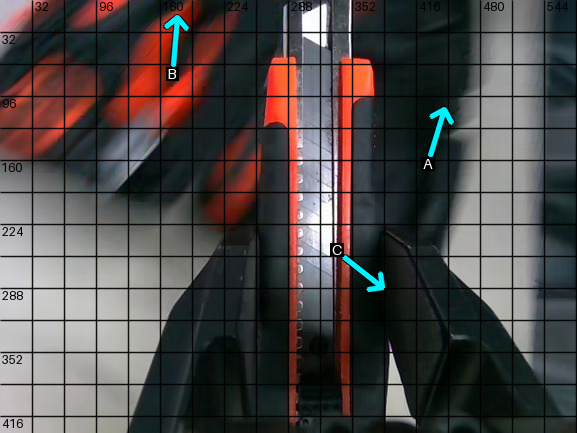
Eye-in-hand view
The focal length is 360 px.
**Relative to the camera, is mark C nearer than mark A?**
Yes.

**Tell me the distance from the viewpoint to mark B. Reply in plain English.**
The estimated depth of mark B from the camera is 0.229 meters.

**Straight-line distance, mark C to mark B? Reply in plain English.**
Taking depth into account, mark C and mark B are 0.225 meters apart.

